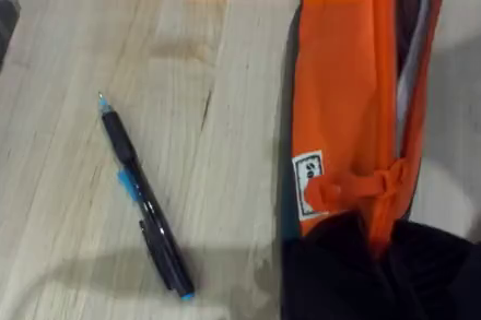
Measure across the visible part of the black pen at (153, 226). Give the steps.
True span ≈ 14.5 cm
Endpoints: (98, 98), (185, 300)
Apparent span = √((185 - 98)² + (300 - 98)²) = 220 px
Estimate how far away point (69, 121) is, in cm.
25.9
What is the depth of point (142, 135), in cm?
26.3
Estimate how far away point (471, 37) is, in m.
0.32
